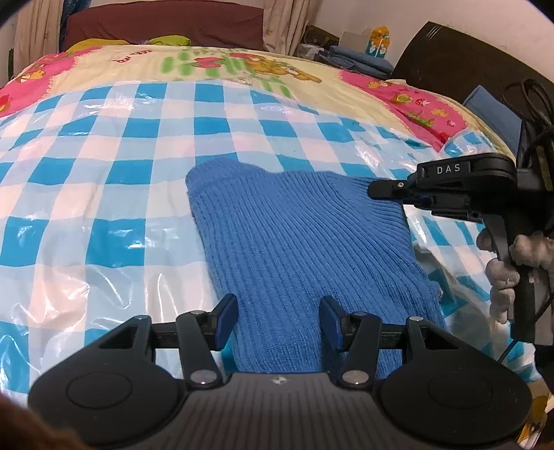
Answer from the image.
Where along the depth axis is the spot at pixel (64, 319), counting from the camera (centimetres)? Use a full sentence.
Measured from the camera, the spot at pixel (64, 319) is 13.8 cm away.
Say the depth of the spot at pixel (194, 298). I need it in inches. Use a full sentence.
The spot at pixel (194, 298) lies at roughly 7.5 in from the camera.
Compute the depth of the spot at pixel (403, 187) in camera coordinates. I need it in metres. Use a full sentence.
The range from the camera to the spot at pixel (403, 187) is 0.195 m.
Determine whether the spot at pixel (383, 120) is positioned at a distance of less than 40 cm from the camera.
No.
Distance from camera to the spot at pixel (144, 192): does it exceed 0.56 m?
No.
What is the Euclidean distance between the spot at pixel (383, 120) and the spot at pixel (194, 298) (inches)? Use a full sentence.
The distance separating the spot at pixel (383, 120) and the spot at pixel (194, 298) is roughly 27.8 in.
